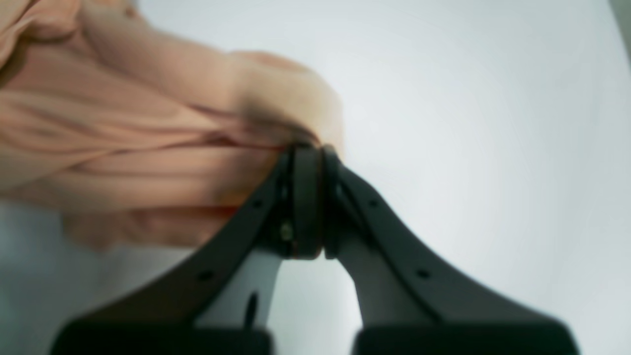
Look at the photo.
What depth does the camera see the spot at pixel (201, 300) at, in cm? 5.1 cm.
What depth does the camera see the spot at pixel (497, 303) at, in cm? 5.1 cm.
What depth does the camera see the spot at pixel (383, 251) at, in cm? 6.5 cm.
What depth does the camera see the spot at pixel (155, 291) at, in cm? 5.3 cm.
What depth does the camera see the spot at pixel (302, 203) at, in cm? 9.5 cm.
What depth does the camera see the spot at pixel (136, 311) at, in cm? 4.8 cm.
